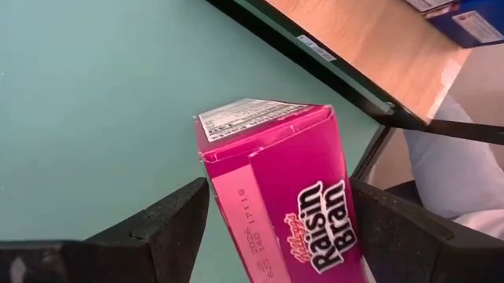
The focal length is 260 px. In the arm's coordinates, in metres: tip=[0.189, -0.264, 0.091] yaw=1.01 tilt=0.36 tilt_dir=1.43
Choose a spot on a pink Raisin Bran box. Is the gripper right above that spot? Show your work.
Pink Raisin Bran box: pixel (272, 156)
Spot straight below the gripper: (277, 188)
Offset right in the picture ≈ -0.016 m
Offset up in the picture ≈ 0.023 m
Picture right, in the arm's axes = (cos(yaw), sin(yaw)) = (cos(1.01), sin(1.01)) = (0.532, 0.847)
Picture up, in the arm's axes = (-sin(yaw), cos(yaw)) = (-0.847, 0.532)
Move = offset right × picture right + offset up × picture up = -0.016 × (0.532, 0.847) + 0.023 × (-0.847, 0.532) = (-0.028, -0.001) m
Target = tip + move = (0.189, -0.264) + (-0.028, -0.001) = (0.161, -0.265) m
Length of the move = √((-0.028)² + (-0.001)²) = 0.028 m
Lined up (within 0.02 m)? 0.028 ≥ 0.02, so no
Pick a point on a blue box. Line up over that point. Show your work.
Blue box: pixel (468, 20)
Spot straight below the gripper: (277, 188)
Offset right in the picture ≈ 0.133 m
Offset up in the picture ≈ 0.084 m
Picture right, in the arm's axes = (cos(yaw), sin(yaw)) = (cos(1.01), sin(1.01)) = (0.532, 0.847)
Picture up, in the arm's axes = (-sin(yaw), cos(yaw)) = (-0.847, 0.532)
Move = offset right × picture right + offset up × picture up = 0.133 × (0.532, 0.847) + 0.084 × (-0.847, 0.532) = (0.000, 0.157) m
Target = tip + move = (0.189, -0.264) + (0.000, 0.157) = (0.189, -0.107) m
Length of the move = √(0.000² + 0.157²) = 0.157 m
Already lined up (within 0.02 m)? 0.157 ≥ 0.02, so no
